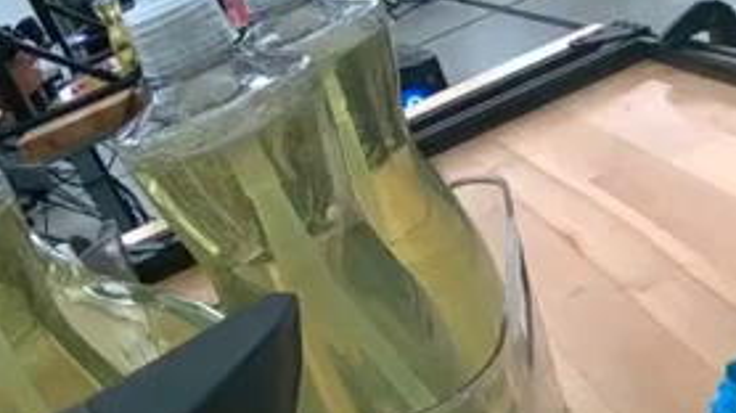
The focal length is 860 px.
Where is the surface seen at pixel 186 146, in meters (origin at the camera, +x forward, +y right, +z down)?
(0.232, -0.046, -0.016)

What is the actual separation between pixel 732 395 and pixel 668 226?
274mm

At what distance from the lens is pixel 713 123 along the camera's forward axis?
0.520m

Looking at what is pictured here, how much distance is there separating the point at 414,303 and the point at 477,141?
0.409 m

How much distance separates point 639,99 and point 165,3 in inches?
17.49

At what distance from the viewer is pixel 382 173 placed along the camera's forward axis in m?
0.270

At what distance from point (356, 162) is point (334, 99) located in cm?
2.0

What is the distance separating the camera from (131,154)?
0.238m

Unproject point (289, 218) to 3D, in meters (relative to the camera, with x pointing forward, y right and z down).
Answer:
(0.247, -0.021, 0.003)

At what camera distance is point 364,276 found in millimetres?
259

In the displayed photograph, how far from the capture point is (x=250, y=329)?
0.313 ft

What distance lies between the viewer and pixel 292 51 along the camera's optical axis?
9.99 inches

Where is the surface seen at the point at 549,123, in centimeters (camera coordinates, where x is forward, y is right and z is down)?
(63.4, 13.6, -6.2)

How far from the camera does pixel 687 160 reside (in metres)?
0.494

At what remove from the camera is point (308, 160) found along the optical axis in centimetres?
24.4

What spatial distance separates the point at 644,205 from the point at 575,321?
10.3 cm

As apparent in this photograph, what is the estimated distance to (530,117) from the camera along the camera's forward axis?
663mm
